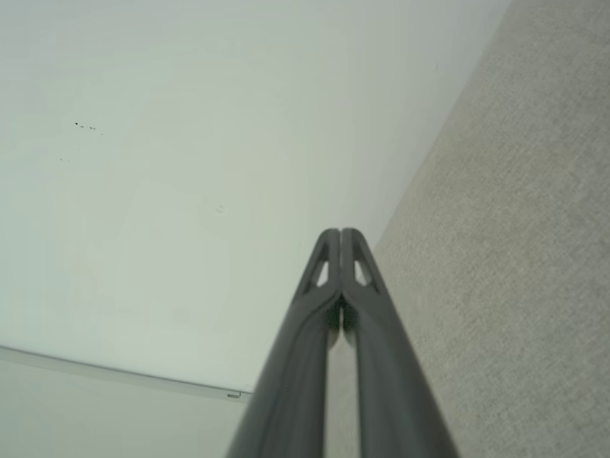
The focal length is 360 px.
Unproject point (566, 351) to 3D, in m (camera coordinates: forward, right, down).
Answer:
(0.158, 0.123, 0.058)

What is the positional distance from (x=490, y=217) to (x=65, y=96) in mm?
664

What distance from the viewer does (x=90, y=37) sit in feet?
1.822

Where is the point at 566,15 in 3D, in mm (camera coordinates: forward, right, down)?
(220, 176, -145)

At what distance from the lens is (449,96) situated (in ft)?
1.834

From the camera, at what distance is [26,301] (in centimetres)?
86.1

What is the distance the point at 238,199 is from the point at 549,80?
56.7 cm

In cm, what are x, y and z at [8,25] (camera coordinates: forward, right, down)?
(52.1, -42.3, -29.0)

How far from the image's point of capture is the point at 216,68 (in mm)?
572

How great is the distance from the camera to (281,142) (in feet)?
2.076

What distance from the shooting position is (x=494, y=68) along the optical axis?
30.2cm

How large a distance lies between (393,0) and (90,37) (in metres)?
0.458

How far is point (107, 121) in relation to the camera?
63.5 cm

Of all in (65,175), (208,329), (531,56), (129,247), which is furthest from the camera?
(208,329)

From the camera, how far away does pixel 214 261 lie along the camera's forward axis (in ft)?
2.620

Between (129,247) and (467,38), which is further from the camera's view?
(129,247)

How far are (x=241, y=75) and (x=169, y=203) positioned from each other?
0.965 feet

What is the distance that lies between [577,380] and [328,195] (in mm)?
557

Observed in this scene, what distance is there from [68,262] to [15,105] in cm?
33.3

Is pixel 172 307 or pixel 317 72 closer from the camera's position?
pixel 317 72

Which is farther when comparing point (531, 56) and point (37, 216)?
point (37, 216)

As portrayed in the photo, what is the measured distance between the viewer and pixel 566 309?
6.42 inches

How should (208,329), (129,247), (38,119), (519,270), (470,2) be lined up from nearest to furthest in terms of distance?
1. (519,270)
2. (470,2)
3. (38,119)
4. (129,247)
5. (208,329)
